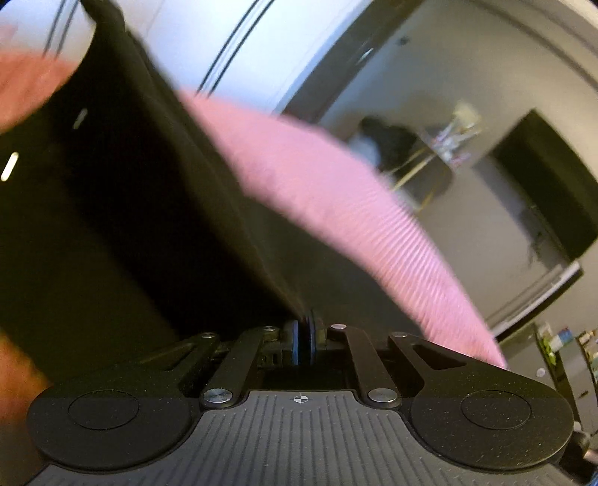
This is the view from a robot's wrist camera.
(1) From this vantage point, how far off is the spot at pixel (497,125)? Measure in m. Format: JSON
Solution: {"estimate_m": 1.49}
(2) From the camera, how far is the spot at pixel (528,359)? Measure in m. Format: JSON
Solution: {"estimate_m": 1.42}
(3) Give the 3D distance separating the spot at pixel (475,85) and the spot at pixel (542,258). Measure in m. Format: JSON
Solution: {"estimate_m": 1.35}
(4) How far is the spot at pixel (172,451) from me, looking through this camera? Measure in m. Format: JSON
Solution: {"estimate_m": 0.04}
(5) is the spot at pixel (471,213) closer than 0.9 m to the camera
Format: JSON
Solution: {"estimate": false}
(6) Looking at this photo, what's the depth of the spot at pixel (542,258)? Measure in m. Format: JSON
Solution: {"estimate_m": 1.41}
(7) At what distance from the camera does the spot at pixel (475,85) appear? Measure in m. Format: JSON
Solution: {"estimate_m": 1.53}
